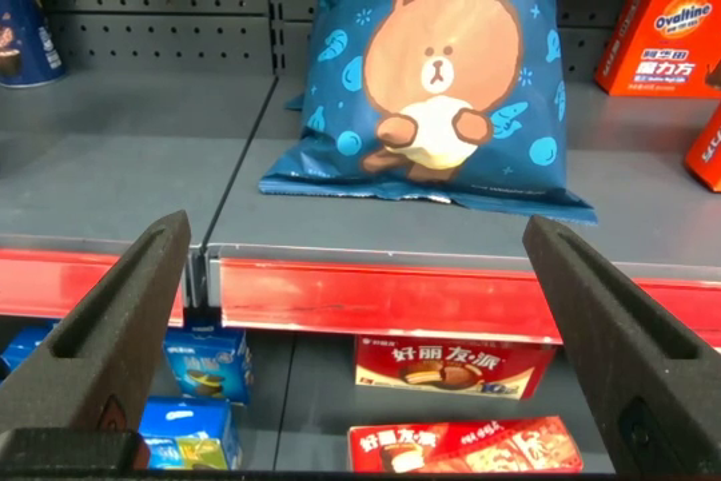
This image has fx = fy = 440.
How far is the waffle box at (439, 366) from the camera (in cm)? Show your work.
Physical span ≈ 25.2 cm
Endpoints: (357, 362), (543, 372)
Apparent span = √((543 - 357)² + (372 - 362)²) = 186 px
Depth = focal length · physical span / apparent span = 440 · 25.2 / 186 = 59.6 cm
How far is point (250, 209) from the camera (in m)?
0.28
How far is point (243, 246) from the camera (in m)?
0.26
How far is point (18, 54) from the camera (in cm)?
42.2
